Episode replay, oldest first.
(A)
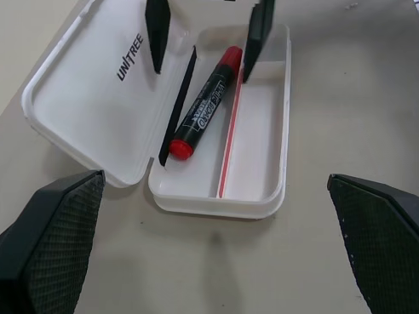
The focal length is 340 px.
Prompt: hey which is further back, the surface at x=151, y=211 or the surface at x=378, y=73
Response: The more distant is the surface at x=378, y=73.

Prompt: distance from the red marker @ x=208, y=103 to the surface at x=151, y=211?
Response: approx 3.6 inches

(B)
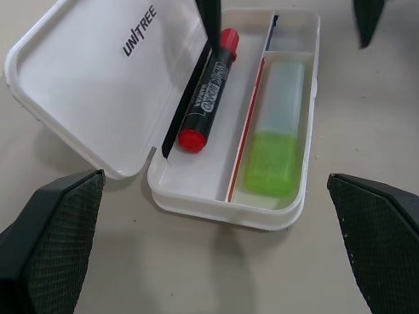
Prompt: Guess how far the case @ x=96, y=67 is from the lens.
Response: Its depth is about 7.1 inches.

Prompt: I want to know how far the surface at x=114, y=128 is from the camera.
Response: Its depth is about 7.1 inches.

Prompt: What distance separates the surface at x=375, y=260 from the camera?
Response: 3.1 inches from the camera.

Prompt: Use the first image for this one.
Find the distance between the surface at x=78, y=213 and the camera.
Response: 3.1 inches.

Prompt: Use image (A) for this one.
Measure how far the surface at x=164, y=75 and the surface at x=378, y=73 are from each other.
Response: roughly 6.5 inches

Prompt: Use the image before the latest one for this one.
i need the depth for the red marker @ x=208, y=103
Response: Around 10.0 inches.

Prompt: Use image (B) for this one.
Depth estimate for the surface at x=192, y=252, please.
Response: 6.9 inches.

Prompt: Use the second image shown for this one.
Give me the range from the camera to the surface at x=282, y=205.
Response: It's roughly 7.2 inches from the lens.

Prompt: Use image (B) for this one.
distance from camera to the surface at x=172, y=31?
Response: 9.6 inches from the camera.

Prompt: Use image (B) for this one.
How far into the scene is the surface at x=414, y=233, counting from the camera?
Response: Estimated at 2.6 inches.

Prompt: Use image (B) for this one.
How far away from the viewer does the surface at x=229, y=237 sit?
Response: It's about 7.0 inches away.

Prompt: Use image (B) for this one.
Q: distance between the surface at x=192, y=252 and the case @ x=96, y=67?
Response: Around 4.4 inches.

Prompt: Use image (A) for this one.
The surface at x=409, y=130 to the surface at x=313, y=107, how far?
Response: Estimated: 2.5 inches.

